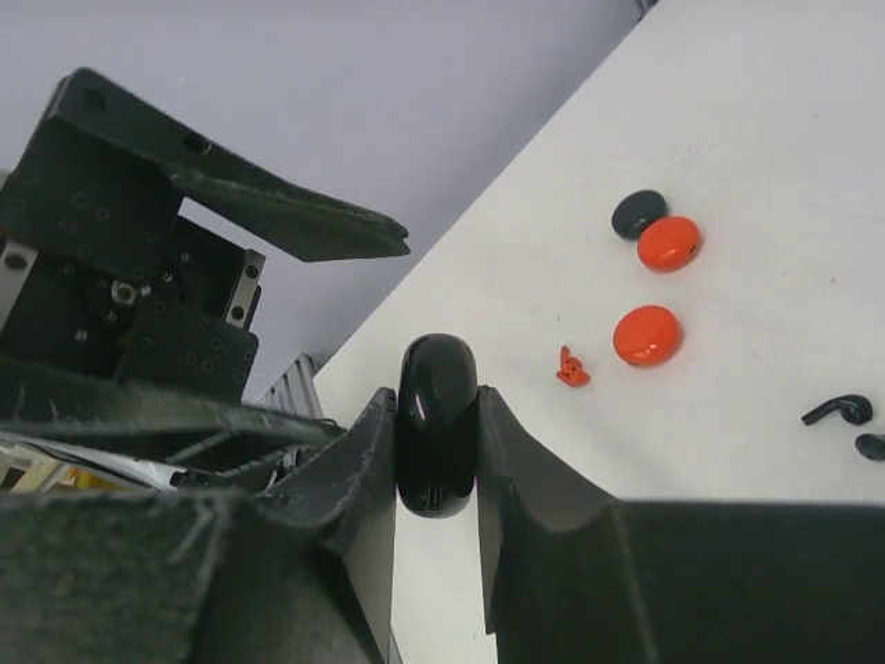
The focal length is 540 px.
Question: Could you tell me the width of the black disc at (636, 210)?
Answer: 4.7cm

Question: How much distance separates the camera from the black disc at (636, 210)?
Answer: 47.2cm

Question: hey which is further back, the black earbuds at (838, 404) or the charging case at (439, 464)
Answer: the black earbuds

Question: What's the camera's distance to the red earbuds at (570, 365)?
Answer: 43.6cm

